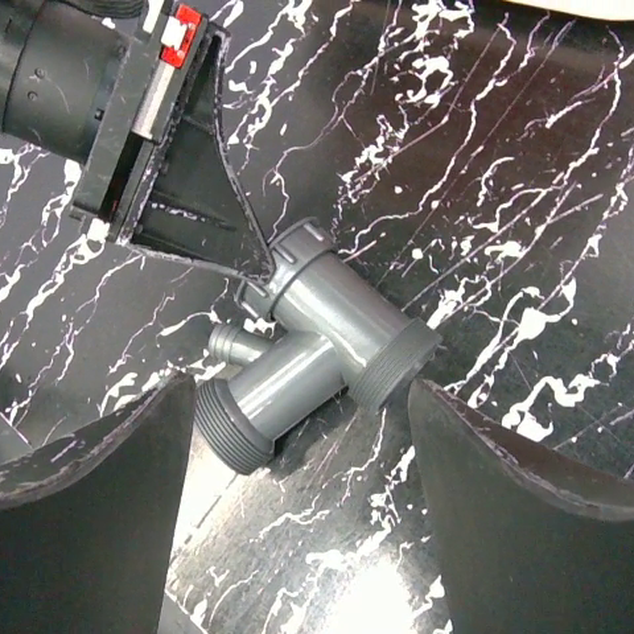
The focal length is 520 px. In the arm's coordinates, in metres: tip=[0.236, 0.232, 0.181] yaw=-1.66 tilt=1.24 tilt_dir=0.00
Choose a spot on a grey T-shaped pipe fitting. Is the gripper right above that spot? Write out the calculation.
Grey T-shaped pipe fitting: pixel (350, 337)
Going straight down, the gripper lands at: (373, 453)
Error right in the picture ≈ -0.002 m
Error up in the picture ≈ 0.054 m
Picture right, in the arm's axes = (cos(yaw), sin(yaw)) = (cos(-1.66), sin(-1.66)) = (-0.089, -0.996)
Picture up, in the arm's axes = (-sin(yaw), cos(yaw)) = (0.996, -0.089)
Move = error right · picture right + error up · picture up = -0.002 · (-0.089, -0.996) + 0.054 · (0.996, -0.089) = (0.054, -0.003) m
Goal = tip + move = (0.236, 0.232) + (0.054, -0.003) = (0.290, 0.229) m
Distance to move = √(0.054² + (-0.003)²) = 0.054 m
Lined up (within 0.02 m)? 0.054 ≥ 0.02, so no
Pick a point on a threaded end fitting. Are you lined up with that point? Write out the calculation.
Threaded end fitting: pixel (406, 355)
Going straight down, the gripper lands at: (373, 453)
Error right in the picture ≈ 0.025 m
Error up in the picture ≈ 0.041 m
Picture right, in the arm's axes = (cos(yaw), sin(yaw)) = (cos(-1.66), sin(-1.66)) = (-0.089, -0.996)
Picture up, in the arm's axes = (-sin(yaw), cos(yaw)) = (0.996, -0.089)
Move = error right · picture right + error up · picture up = 0.025 · (-0.089, -0.996) + 0.041 · (0.996, -0.089) = (0.039, -0.029) m
Goal = tip + move = (0.236, 0.232) + (0.039, -0.029) = (0.275, 0.203) m
Distance to move = √(0.039² + (-0.029)²) = 0.049 m
Lined up (within 0.02 m)? 0.049 ≥ 0.02, so no
